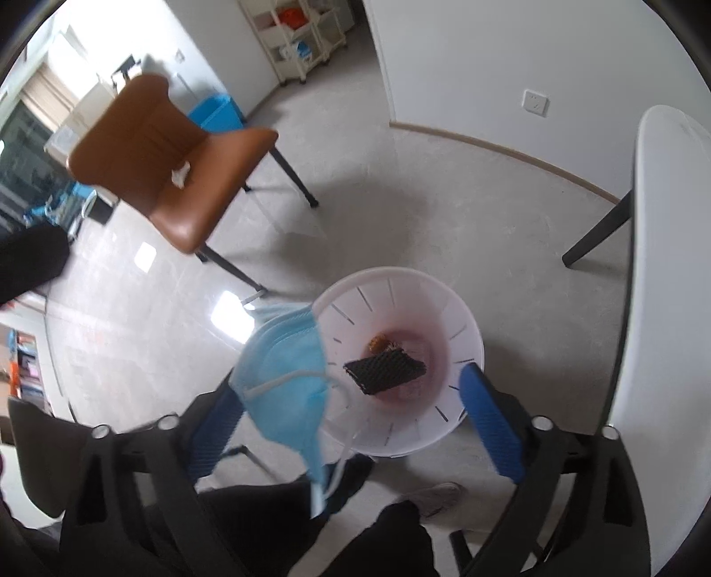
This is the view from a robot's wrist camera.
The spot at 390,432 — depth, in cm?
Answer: 37.8 centimetres
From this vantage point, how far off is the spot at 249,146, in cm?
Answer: 68.8 centimetres
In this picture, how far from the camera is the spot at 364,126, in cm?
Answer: 121.2 centimetres
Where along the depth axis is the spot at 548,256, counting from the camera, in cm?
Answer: 82.8 centimetres
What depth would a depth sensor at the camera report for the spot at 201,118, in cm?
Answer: 135.4 centimetres
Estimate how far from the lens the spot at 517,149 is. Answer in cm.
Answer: 93.5 centimetres
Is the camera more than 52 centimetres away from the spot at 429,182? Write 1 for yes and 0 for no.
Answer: 1
